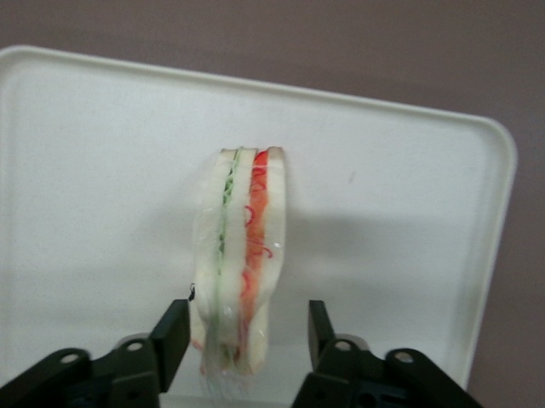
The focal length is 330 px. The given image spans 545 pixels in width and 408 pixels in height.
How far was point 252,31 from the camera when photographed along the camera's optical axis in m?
0.226

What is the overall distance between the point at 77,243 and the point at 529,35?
1.178 feet

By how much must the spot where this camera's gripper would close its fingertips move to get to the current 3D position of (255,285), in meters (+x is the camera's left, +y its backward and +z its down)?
(-0.002, -0.020, -0.010)

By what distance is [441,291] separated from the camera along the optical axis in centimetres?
25.9

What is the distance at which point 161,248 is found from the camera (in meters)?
0.241

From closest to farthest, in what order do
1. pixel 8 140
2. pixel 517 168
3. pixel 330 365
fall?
pixel 330 365 → pixel 8 140 → pixel 517 168

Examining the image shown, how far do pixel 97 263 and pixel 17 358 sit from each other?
9.4cm

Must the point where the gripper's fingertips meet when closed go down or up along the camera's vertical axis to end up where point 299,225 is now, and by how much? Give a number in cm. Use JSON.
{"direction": "up", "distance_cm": 4.0}

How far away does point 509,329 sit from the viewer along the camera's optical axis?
0.268 meters

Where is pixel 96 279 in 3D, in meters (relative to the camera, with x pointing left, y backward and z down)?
(0.131, -0.241, 0.052)

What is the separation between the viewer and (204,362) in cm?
18.8

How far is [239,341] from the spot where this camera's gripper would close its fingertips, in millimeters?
28

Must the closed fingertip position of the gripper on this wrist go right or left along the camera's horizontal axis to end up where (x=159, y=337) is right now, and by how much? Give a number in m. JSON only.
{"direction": "left", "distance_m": 0.030}

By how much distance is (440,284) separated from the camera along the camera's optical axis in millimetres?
258

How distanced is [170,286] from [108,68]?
0.159m

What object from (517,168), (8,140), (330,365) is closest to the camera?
(330,365)

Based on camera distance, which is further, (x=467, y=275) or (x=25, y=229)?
(x=467, y=275)

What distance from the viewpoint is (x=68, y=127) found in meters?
0.225

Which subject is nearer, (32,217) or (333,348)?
(333,348)

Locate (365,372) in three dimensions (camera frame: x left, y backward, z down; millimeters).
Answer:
(-29, -106, 53)

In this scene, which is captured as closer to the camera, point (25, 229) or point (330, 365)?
point (330, 365)

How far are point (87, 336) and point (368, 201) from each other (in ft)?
0.765

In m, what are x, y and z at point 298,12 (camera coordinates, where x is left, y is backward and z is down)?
(-0.016, -0.226, -0.135)

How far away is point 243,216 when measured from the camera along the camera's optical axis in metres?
0.191

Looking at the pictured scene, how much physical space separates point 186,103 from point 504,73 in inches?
9.11

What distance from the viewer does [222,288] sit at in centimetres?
18.0

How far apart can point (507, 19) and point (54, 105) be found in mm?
323
